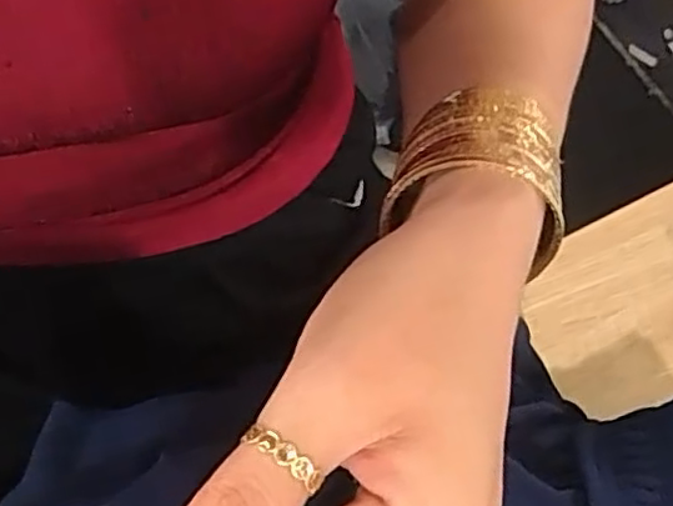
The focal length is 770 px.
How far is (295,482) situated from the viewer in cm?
15.0

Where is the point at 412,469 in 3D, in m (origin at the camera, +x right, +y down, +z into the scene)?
(0.015, 0.044, 0.154)

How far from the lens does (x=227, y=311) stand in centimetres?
41.5

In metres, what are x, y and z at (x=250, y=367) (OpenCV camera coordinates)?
(-0.048, 0.064, 0.416)

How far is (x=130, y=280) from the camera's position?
1.353 ft

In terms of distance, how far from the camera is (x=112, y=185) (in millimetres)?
333

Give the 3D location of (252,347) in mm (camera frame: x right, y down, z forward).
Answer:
(-46, 53, 415)

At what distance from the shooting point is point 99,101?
0.23 meters

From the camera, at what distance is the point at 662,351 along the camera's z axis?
44.3cm

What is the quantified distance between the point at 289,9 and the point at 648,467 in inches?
9.05

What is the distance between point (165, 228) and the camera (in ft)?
1.30

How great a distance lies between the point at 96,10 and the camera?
214 millimetres

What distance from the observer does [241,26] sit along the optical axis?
0.778 feet
